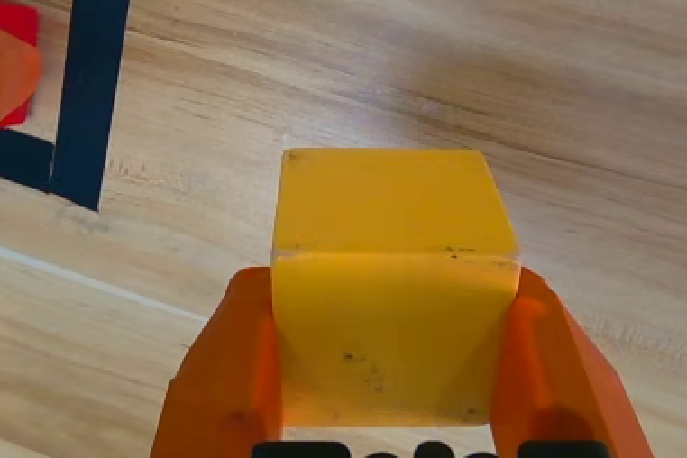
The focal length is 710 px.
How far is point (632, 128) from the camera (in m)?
0.217
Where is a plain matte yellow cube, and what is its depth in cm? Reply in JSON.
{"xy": [395, 244], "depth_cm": 11.8}
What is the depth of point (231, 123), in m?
0.240
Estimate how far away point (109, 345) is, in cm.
28.0
